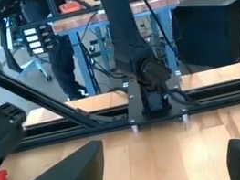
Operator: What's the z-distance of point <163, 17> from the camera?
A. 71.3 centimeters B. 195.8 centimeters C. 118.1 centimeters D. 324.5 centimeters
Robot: B
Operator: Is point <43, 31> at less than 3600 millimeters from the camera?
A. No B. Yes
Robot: B
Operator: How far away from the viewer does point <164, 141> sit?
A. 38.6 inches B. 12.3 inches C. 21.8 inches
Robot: C
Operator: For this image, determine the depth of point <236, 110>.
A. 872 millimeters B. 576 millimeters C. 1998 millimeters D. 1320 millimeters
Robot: B
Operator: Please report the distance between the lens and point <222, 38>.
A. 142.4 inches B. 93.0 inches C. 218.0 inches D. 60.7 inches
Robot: B
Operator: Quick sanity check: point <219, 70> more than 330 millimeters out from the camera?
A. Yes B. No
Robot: A
